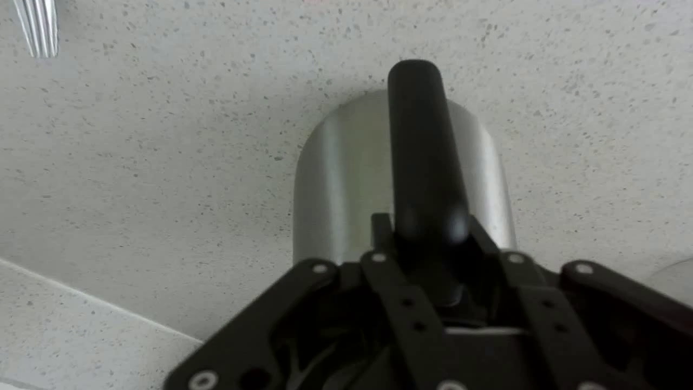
Query: What's the z-distance of the black handle from the camera? Use millimeters. Number only.
Result: 146
Query: Would you mind estimating how wide the black handle is? Use millimeters. Number only.
Result: 27
